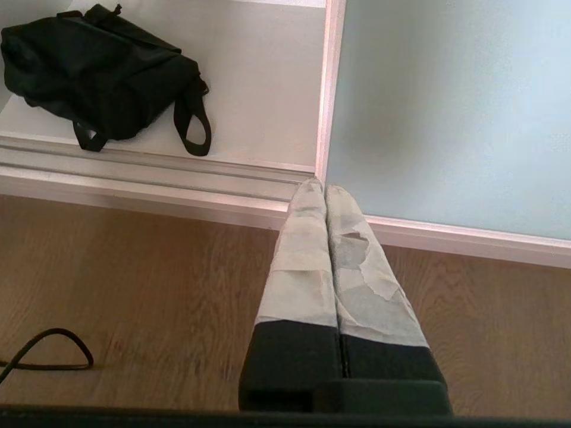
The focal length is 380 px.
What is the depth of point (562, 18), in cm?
33.5
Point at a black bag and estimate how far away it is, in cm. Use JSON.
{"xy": [100, 71], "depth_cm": 76.4}
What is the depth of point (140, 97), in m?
0.750
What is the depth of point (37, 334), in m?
0.692
